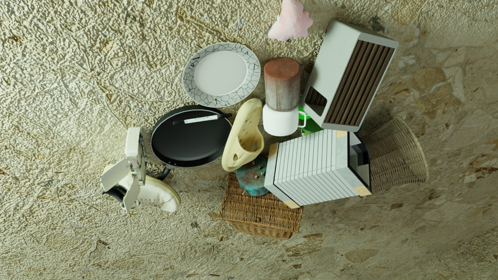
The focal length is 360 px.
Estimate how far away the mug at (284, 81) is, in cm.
88.3
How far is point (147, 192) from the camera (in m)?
0.960
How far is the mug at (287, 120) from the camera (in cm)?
93.4
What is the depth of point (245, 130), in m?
0.946
